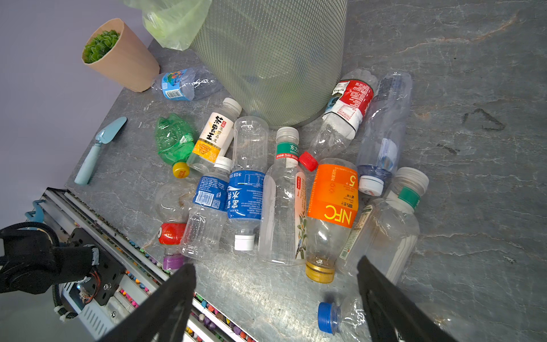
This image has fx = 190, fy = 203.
[request] Suppose the orange-labelled bottle located at (332, 197) gets towed away from the yellow-white labelled bottle located at (214, 134). Which side of the orange-labelled bottle located at (332, 197) is at the front, right or left? Answer in JSON.
[reply] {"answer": "right"}
[request] Suppose a depth-based mist overlay is applied to the picture. Which of the yellow-white labelled bottle located at (214, 134) or the small blue-capped bottle located at (327, 316) would be hidden less by the mist? Answer in JSON.
[reply] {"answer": "the small blue-capped bottle"}
[request] Swiping the orange-labelled bottle located at (332, 197) away from the gripper: left or right, from the camera's view? Answer in JSON.
[reply] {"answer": "right"}
[request] Suppose the gripper grabbed at its current spot and missed the small blue-capped bottle located at (327, 316); from the camera's view, was the small blue-capped bottle located at (327, 316) to the left or right of the miss? Answer in JSON.
[reply] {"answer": "right"}
[request] To carry something from the small blue-capped bottle located at (327, 316) over to the crushed green bottle located at (173, 139), which direction in the camera image does the arm travel, right or left? Answer in JSON.
[reply] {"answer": "left"}
[request] Which way should the crushed green bottle located at (173, 139) slide to get farther from the centre of the photo, left or right? Answer in JSON.
[reply] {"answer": "left"}
